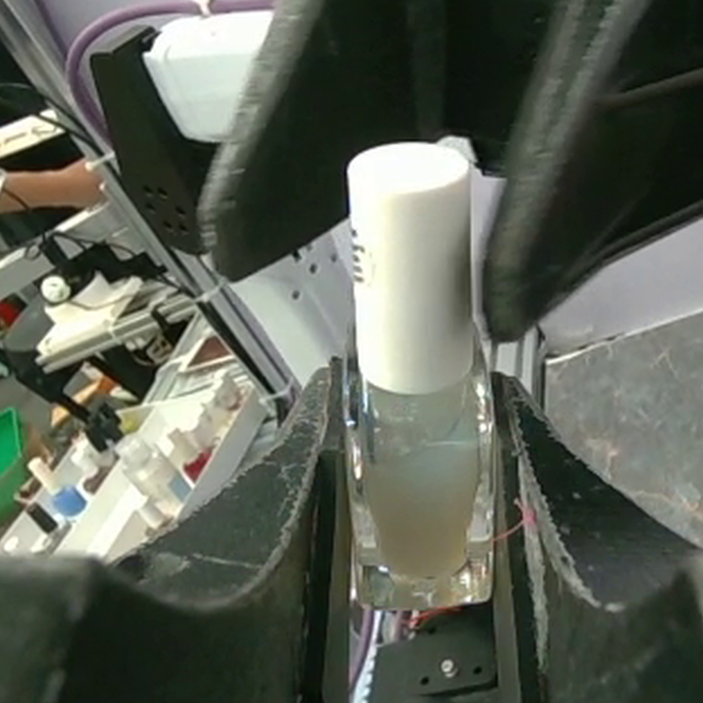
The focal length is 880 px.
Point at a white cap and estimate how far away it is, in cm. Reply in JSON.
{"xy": [408, 188], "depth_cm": 10.5}
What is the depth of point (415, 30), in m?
0.17
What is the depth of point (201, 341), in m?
1.27
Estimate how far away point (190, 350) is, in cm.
127.4
